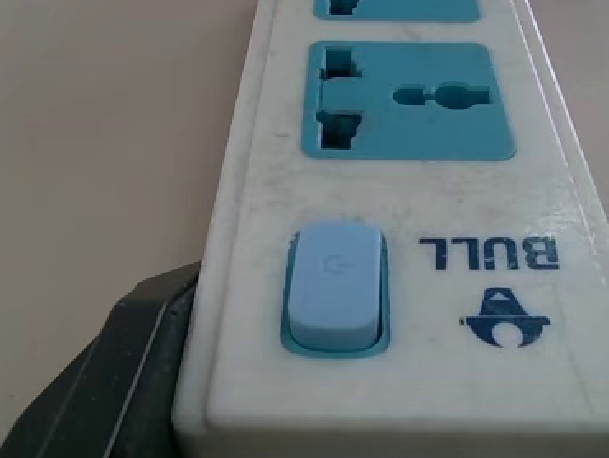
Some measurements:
The pale blue switch at pixel column 336, row 269 is roughly 1.1 centimetres across.
The estimated depth of the power strip at pixel column 417, row 351 from the camera is 7.7 centimetres.
